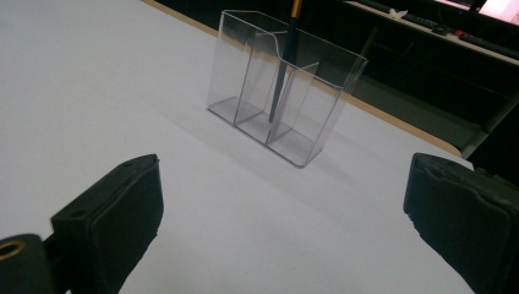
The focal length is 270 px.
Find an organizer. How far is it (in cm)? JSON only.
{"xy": [290, 124], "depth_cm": 23.9}
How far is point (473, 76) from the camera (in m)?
1.419
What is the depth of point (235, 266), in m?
0.161
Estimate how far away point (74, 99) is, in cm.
24.5
